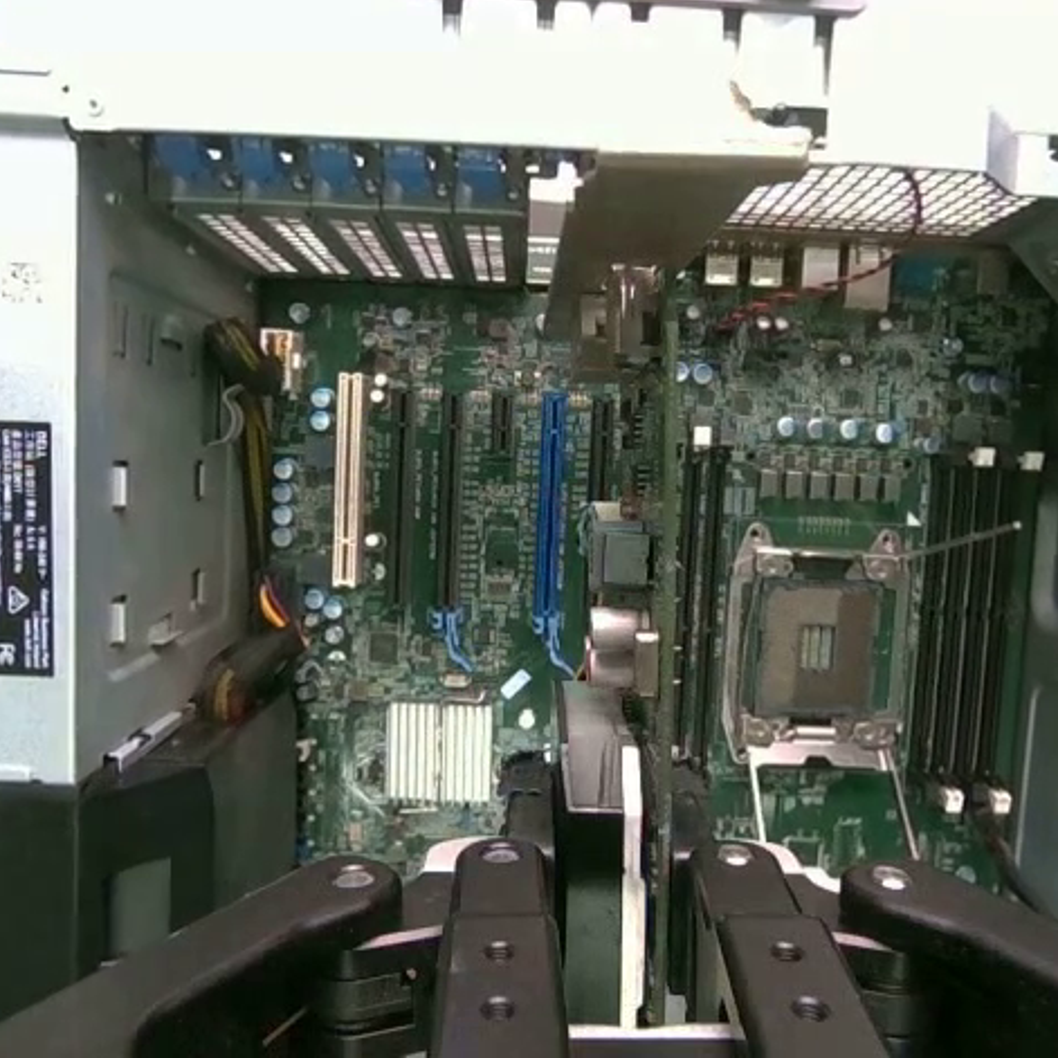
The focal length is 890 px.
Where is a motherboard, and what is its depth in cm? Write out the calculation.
Position in the image: (463, 490)
Edges: (278, 559), (1028, 571)
Apparent size = √((1028 − 278)² + (571 − 559)²) = 750 px
True size ≈ 31.6 cm
Distance = focal length × true size / apparent size = 890 × 31.6 / 750 = 37.5 cm
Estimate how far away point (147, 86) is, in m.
0.209
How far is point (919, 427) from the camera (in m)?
0.369
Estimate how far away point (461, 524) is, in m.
0.367
